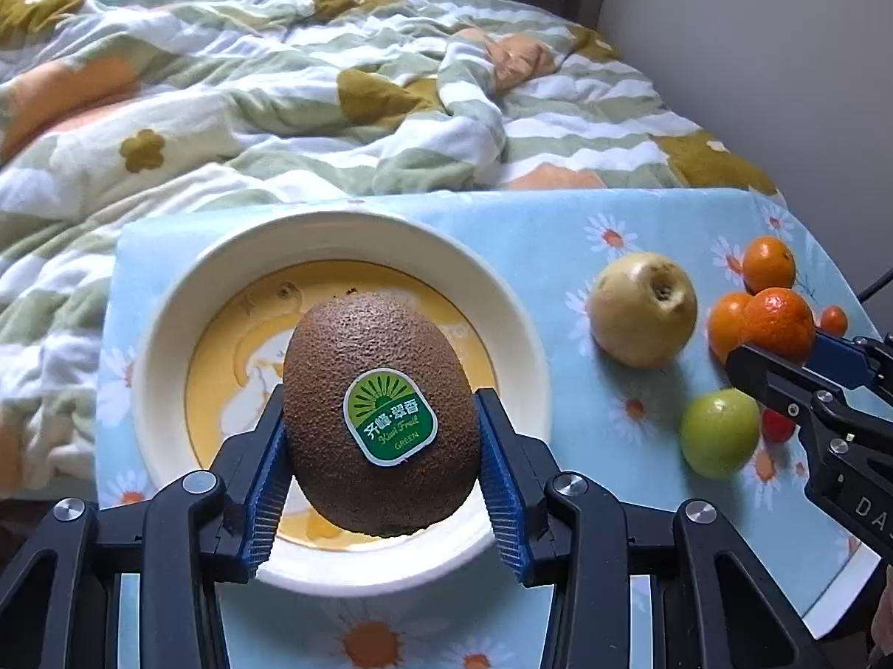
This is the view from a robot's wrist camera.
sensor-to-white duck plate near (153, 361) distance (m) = 0.193
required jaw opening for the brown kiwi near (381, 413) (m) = 0.042
